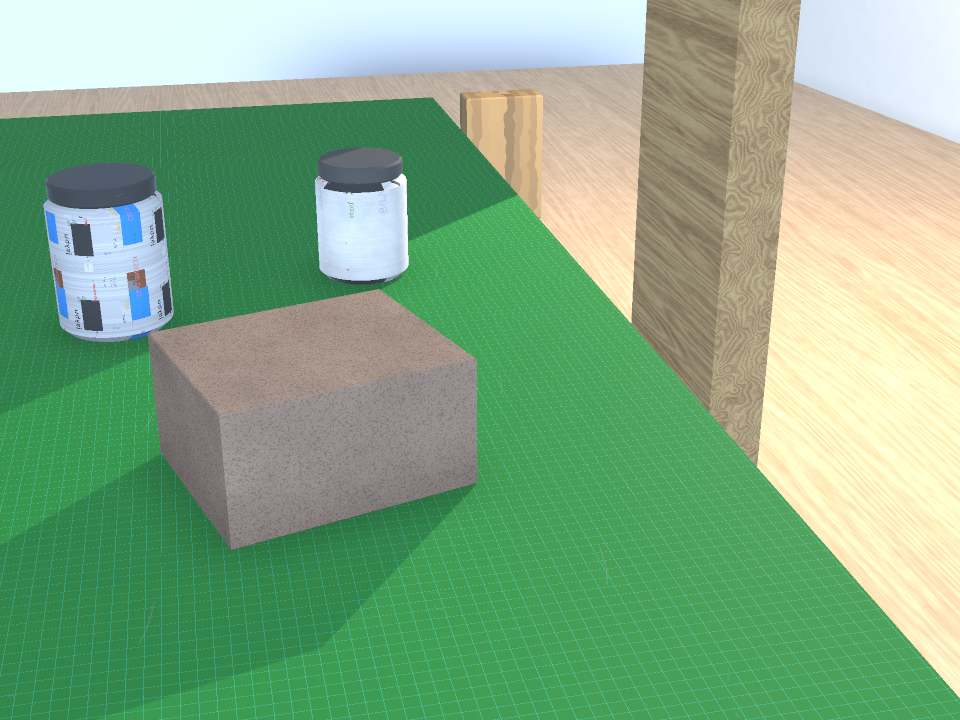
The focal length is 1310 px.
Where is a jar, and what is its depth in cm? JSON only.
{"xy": [108, 251], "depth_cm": 99.8}
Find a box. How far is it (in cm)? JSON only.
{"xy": [313, 413], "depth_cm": 74.5}
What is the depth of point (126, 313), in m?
1.022
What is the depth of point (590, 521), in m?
0.780
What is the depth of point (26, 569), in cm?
73.3
